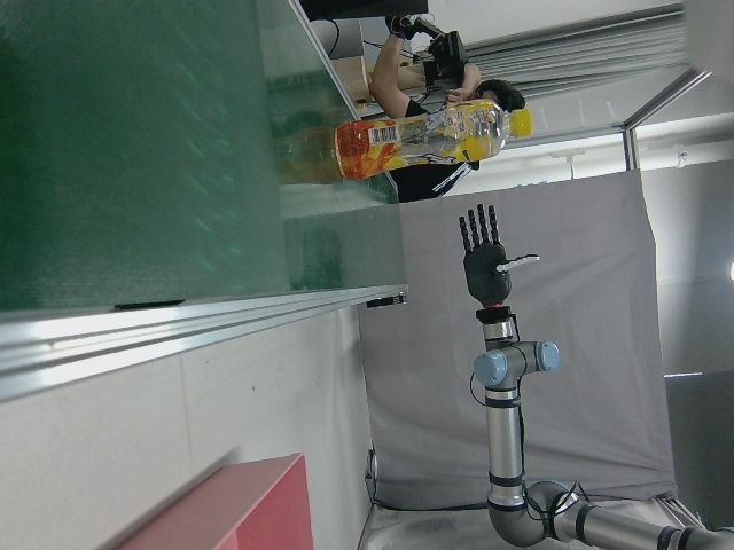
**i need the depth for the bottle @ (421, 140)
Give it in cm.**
The depth is 60.8 centimeters.

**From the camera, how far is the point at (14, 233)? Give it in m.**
Approximately 0.134 meters.

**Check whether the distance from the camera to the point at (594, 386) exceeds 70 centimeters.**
Yes

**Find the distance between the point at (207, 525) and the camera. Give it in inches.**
Its depth is about 18.8 inches.

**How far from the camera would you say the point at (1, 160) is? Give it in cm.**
Its depth is about 13.3 centimeters.

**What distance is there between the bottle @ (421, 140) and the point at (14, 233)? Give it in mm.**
Roughly 518 millimeters.

